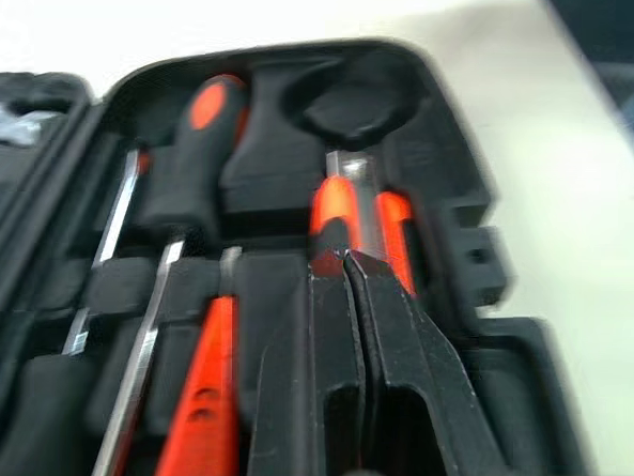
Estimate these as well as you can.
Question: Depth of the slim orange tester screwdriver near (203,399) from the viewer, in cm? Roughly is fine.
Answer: 8

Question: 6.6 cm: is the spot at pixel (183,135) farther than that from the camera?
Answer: yes

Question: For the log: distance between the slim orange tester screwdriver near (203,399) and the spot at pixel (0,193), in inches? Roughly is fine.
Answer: 4

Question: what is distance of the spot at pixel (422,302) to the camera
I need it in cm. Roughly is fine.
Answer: 11

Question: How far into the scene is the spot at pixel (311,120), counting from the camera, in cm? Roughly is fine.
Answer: 16

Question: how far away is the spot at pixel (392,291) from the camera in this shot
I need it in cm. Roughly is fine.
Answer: 7

